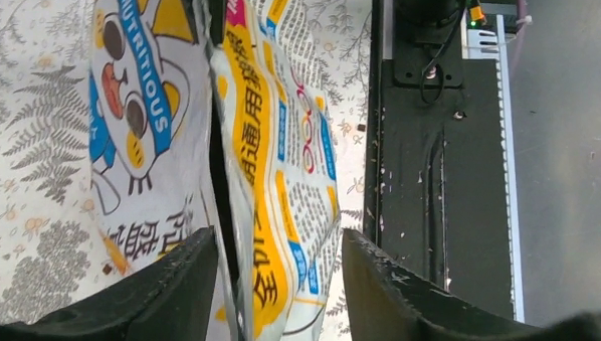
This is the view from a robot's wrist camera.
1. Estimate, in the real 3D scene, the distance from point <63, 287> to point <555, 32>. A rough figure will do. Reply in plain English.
Between point <63, 287> and point <555, 32>, the distance is 56 centimeters.
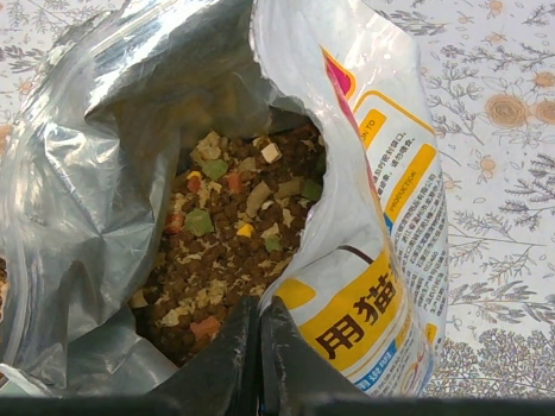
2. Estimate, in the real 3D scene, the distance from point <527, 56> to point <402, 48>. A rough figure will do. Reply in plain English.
Between point <527, 56> and point <402, 48>, the distance is 36 centimeters.
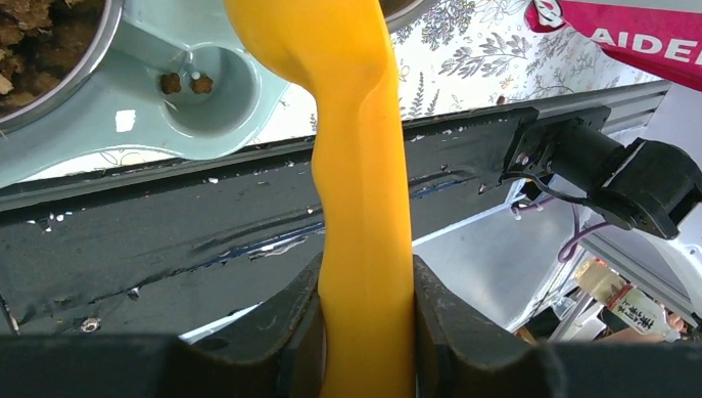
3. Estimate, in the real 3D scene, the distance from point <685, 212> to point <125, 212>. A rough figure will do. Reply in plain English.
Between point <685, 212> and point <125, 212>, the distance is 47 centimeters.
